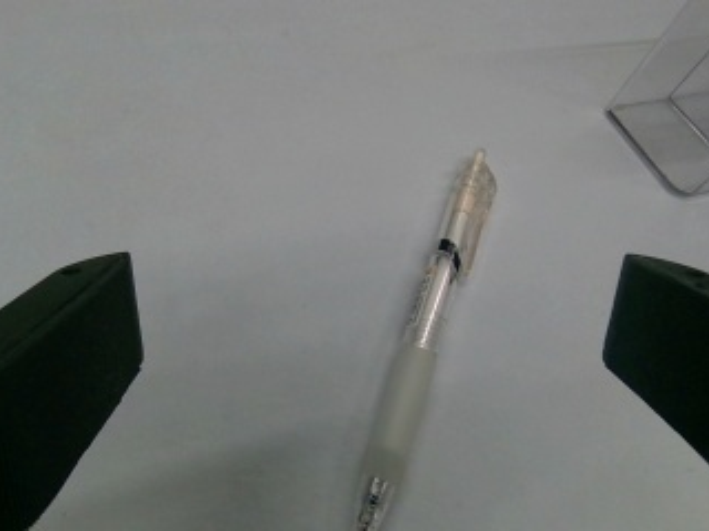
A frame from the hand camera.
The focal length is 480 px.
**Question:** is the pen at pixel (426, 321) closer than 300 mm to the camera
Return a boolean.
**Answer:** True

**Question:** I'm checking: the surface at (136, 479) further than 260 mm from the camera? Return a boolean.
**Answer:** False

**Question:** Would you say the surface at (572, 419) is behind the surface at (91, 498), depth-wise, from the camera's view? Return a boolean.
**Answer:** True

**Question:** Compare the depth of the surface at (597, 98) and the surface at (428, 244); which is closer to the camera?
**Answer:** surface at (428, 244)

